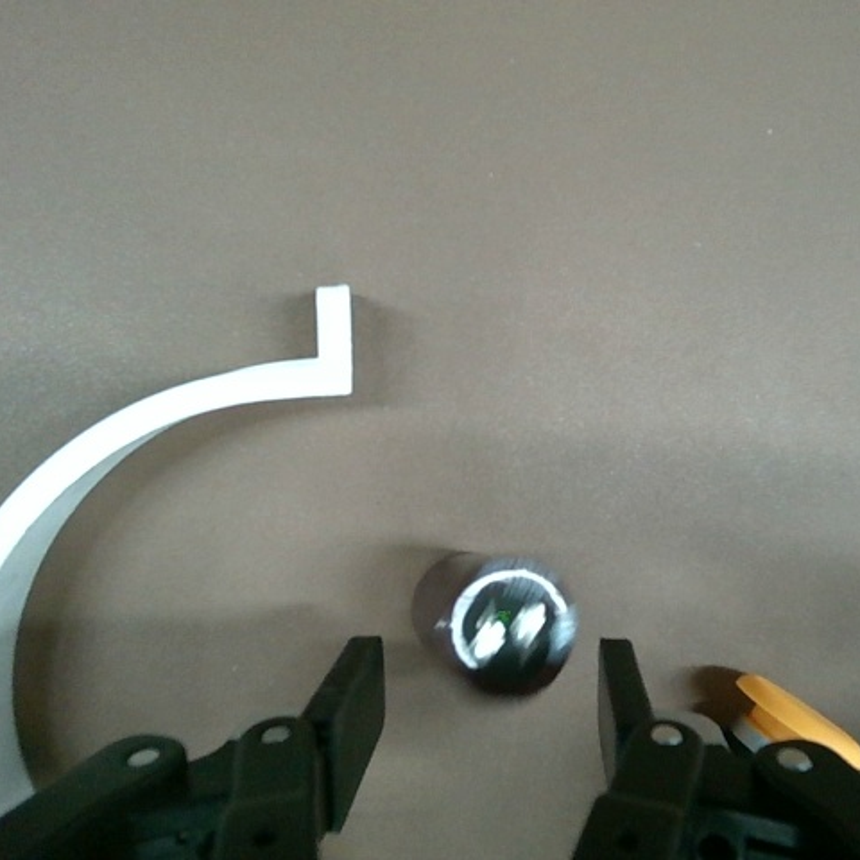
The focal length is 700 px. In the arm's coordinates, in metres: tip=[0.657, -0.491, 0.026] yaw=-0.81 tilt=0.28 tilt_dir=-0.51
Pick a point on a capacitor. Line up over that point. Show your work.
Capacitor: pixel (495, 620)
Spot straight below the gripper: (469, 665)
Gap right in the image ≈ -0.002 m
Gap up in the image ≈ 0.024 m
Image right, in the arm's axes = (cos(yaw), sin(yaw)) = (cos(-0.81), sin(-0.81)) = (0.689, -0.724)
Image up, in the arm's axes = (-sin(yaw), cos(yaw)) = (0.724, 0.689)
Move = gap right × image right + gap up × image up = -0.002 × (0.689, -0.724) + 0.024 × (0.724, 0.689) = (0.016, 0.018) m
New position = tip + move = (0.657, -0.491) + (0.016, 0.018) = (0.673, -0.473) m
Distance to move = √(0.016² + 0.018²) = 0.024 m
Lined up before the move (within 0.02 m)? 0.024 ≥ 0.02, so no
